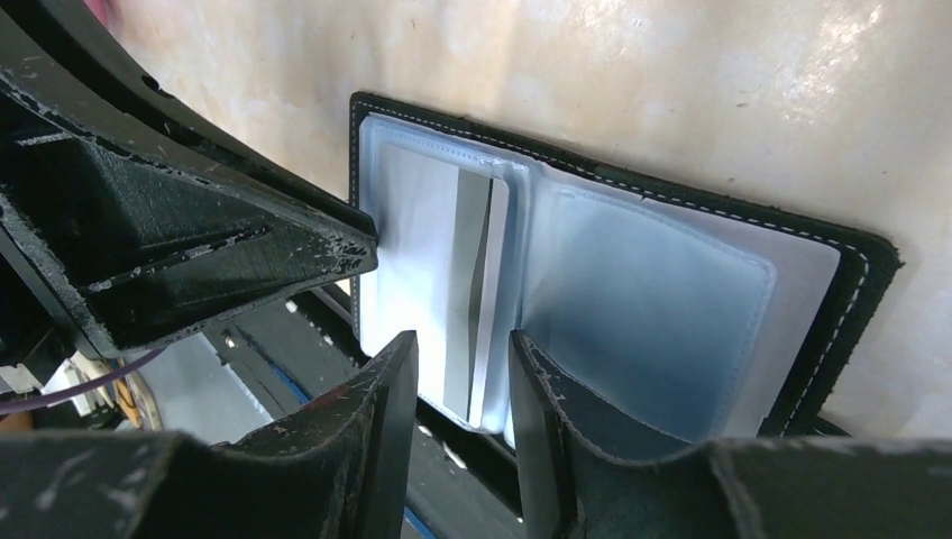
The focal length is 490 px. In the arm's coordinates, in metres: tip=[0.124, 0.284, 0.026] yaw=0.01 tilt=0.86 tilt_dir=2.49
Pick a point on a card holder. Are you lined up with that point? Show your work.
Card holder: pixel (692, 297)
Where the gripper would land, going straight down: (476, 333)
Error right in the picture ~ 0.061 m
Error up in the picture ~ 0.031 m
Picture right, in the arm's axes = (cos(yaw), sin(yaw)) = (cos(0.01), sin(0.01)) = (1.000, 0.010)
Picture up, in the arm's axes = (-sin(yaw), cos(yaw)) = (-0.010, 1.000)
Move = error right * picture right + error up * picture up = 0.061 * (1.000, 0.010) + 0.031 * (-0.010, 1.000) = (0.061, 0.032) m
New position = tip + move = (0.124, 0.284) + (0.061, 0.032) = (0.185, 0.316) m
Distance to move = sqrt(0.061**2 + 0.032**2) = 0.069 m
Lined up (within 0.02 m)? 0.069 >= 0.02, so no
